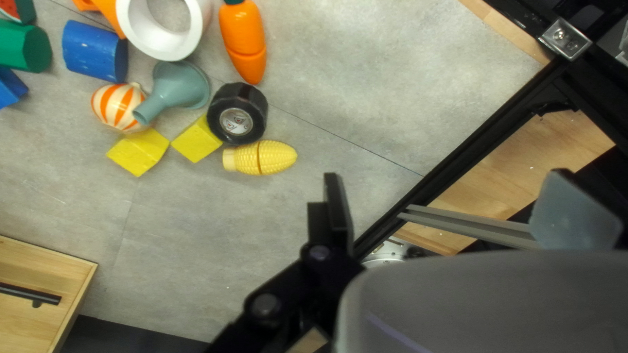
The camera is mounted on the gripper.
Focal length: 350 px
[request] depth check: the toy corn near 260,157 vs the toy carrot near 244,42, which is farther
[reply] The toy corn.
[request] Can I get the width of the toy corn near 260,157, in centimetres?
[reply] Approximately 4 cm.
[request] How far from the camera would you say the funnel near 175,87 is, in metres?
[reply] Approximately 0.32 m.
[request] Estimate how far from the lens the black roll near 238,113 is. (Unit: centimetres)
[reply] Approximately 33 cm.
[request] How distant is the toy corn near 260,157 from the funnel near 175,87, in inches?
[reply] Approximately 4 in.
